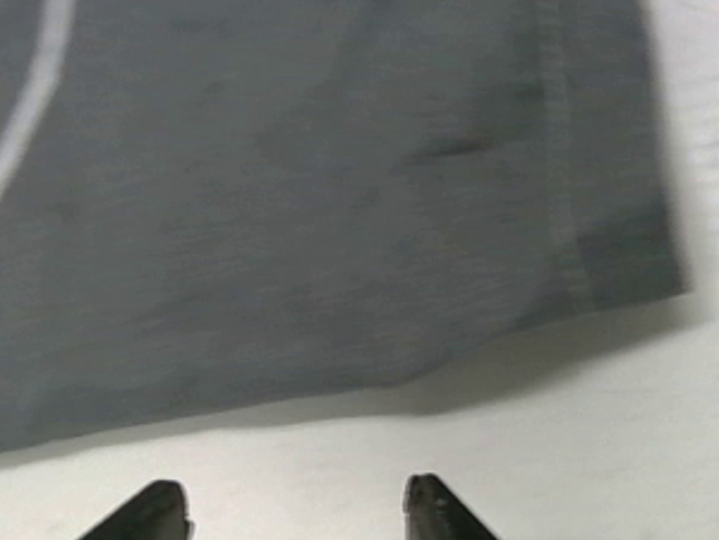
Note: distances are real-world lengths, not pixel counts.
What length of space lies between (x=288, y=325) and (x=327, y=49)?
2.57 inches

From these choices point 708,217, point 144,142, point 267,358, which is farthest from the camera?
point 144,142

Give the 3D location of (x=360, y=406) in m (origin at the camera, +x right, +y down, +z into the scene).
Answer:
(0.000, 0.032, 0.221)

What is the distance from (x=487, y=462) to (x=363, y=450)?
3.1cm

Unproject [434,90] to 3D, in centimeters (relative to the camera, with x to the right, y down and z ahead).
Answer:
(1.6, -3.8, 21.0)

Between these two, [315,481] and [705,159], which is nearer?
[705,159]

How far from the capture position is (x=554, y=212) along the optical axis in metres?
0.191

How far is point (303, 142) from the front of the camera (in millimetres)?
230

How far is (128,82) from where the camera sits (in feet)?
0.874

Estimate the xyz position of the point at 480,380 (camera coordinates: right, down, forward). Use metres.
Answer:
(0.026, 0.024, 0.205)

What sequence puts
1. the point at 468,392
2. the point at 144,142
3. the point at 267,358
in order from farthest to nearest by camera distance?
the point at 144,142, the point at 267,358, the point at 468,392

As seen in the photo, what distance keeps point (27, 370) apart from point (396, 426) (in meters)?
0.121

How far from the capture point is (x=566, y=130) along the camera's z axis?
0.192 meters

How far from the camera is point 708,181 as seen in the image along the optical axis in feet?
0.611

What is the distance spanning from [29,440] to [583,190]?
0.564 feet

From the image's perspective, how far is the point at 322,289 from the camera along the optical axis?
221mm

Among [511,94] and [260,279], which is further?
[260,279]

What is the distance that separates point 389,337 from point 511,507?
0.045 m

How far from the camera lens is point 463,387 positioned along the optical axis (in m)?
0.207

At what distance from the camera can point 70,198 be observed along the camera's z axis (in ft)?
0.899

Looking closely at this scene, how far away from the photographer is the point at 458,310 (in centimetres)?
19.9

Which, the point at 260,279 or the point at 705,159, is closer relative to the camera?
the point at 705,159
